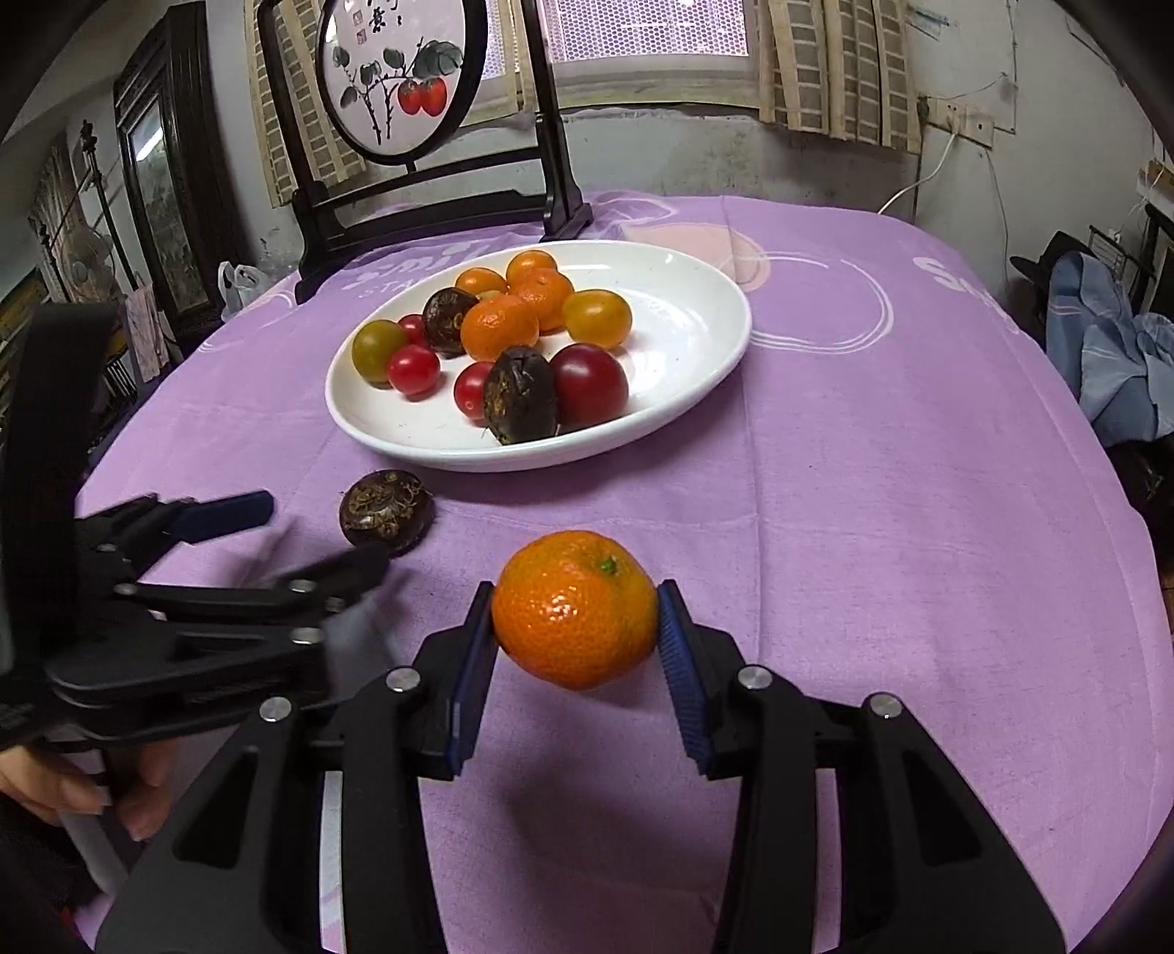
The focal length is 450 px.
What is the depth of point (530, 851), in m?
0.102
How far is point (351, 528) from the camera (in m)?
0.177
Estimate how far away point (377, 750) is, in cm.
5.7
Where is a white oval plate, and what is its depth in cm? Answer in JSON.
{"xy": [682, 353], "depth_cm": 24.8}
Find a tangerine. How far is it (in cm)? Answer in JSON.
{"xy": [575, 609], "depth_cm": 9.8}
